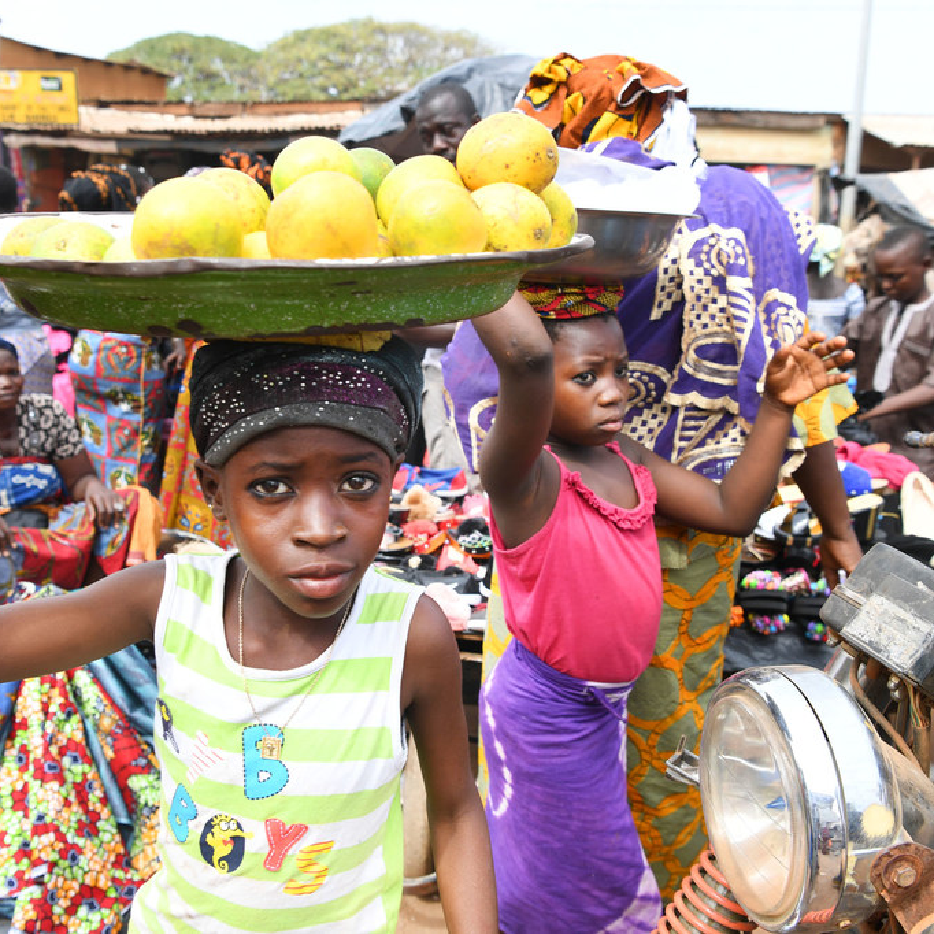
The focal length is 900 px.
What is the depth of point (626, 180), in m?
1.762
